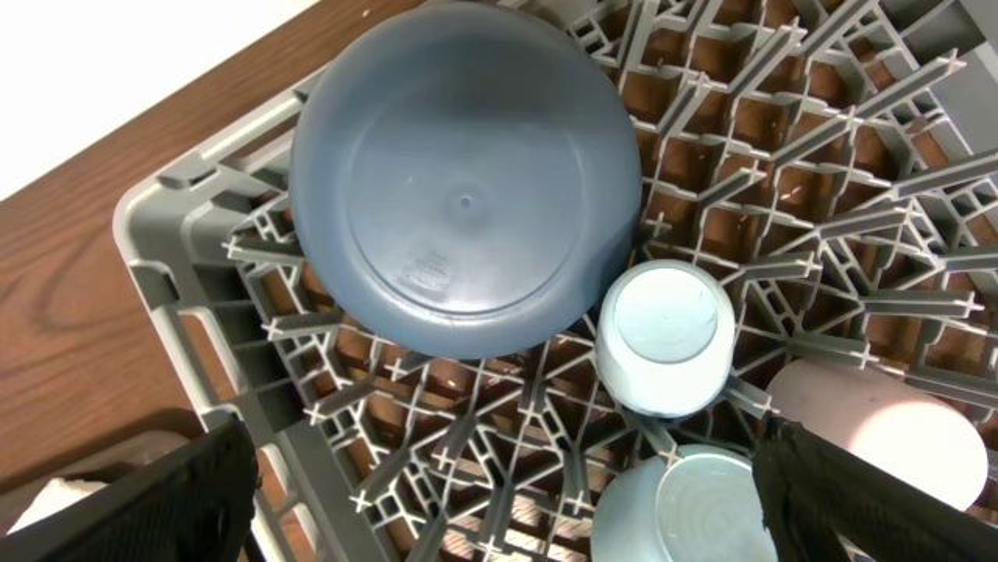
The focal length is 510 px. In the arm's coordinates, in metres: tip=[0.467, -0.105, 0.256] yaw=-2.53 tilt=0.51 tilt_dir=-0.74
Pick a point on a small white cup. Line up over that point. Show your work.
Small white cup: pixel (666, 317)
Where the gripper would land: (541, 356)
Gap right in the picture ≈ 0.059 m
Gap up in the picture ≈ 0.027 m
Picture right, in the arm's axes = (cos(yaw), sin(yaw)) = (cos(-2.53), sin(-2.53)) = (-0.819, -0.574)
Picture up, in the arm's axes = (-sin(yaw), cos(yaw)) = (0.574, -0.819)
Move = gap right × picture right + gap up × picture up = 0.059 × (-0.819, -0.574) + 0.027 × (0.574, -0.819) = (-0.033, -0.056) m
Target = tip + move = (0.467, -0.105) + (-0.033, -0.056) = (0.434, -0.161) m
Distance to move = √((-0.033)² + (-0.056)²) = 0.065 m
Already lined up (within 0.02 m)? 0.065 ≥ 0.02, so no
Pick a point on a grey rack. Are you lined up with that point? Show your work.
Grey rack: pixel (438, 453)
Where the gripper would land: (541, 356)
Gap right in the picture ≈ -0.063 m
Gap up in the picture ≈ -0.058 m
Picture right, in the arm's axes = (cos(yaw), sin(yaw)) = (cos(-2.53), sin(-2.53)) = (-0.819, -0.574)
Picture up, in the arm's axes = (-sin(yaw), cos(yaw)) = (0.574, -0.819)
Move = gap right × picture right + gap up × picture up = -0.063 × (-0.819, -0.574) + (-0.058) × (0.574, -0.819) = (0.018, 0.084) m
Target = tip + move = (0.467, -0.105) + (0.018, 0.084) = (0.485, -0.021) m
Distance to move = √(0.018² + 0.084²) = 0.086 m
Lined up (within 0.02 m)? 0.086 ≥ 0.02, so no
